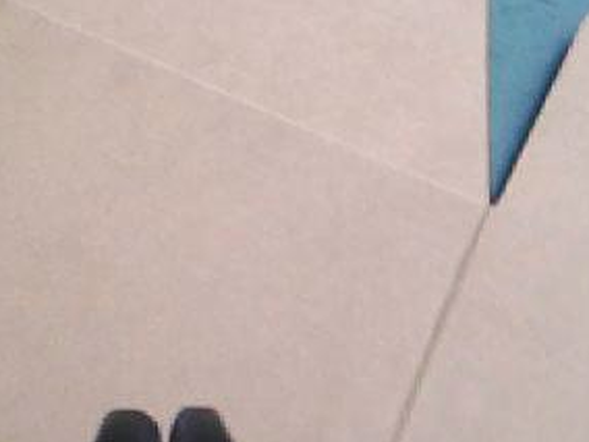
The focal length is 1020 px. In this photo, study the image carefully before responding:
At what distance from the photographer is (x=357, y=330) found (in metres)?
0.335

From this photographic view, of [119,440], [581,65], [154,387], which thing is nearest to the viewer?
[119,440]

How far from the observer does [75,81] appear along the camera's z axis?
0.347 meters

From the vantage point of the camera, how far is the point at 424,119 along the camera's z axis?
0.365m

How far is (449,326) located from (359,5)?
12.0 cm

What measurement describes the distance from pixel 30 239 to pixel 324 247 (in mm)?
97

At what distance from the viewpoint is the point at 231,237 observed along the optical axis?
1.111 feet

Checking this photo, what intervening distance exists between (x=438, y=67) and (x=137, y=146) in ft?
0.363

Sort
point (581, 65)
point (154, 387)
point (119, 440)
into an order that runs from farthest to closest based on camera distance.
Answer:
point (581, 65) → point (154, 387) → point (119, 440)

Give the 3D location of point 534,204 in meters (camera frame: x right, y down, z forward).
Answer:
(0.079, -0.006, 0.360)

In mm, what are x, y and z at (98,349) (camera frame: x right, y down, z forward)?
(-61, 41, 317)

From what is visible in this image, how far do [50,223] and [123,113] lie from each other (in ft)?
0.155

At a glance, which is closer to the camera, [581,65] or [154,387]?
[154,387]

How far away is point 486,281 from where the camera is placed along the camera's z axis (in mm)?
348

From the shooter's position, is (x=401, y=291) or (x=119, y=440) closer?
(x=119, y=440)

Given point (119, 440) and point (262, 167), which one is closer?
point (119, 440)

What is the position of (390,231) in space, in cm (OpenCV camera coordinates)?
(3.1, 0.3, 34.9)

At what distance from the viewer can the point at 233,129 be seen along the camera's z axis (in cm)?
35.2

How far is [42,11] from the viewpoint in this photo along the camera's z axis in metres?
0.354

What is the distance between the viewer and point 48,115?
34.1 centimetres

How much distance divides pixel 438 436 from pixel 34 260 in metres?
0.138

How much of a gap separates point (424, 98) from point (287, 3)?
0.059 meters

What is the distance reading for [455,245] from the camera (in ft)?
1.151
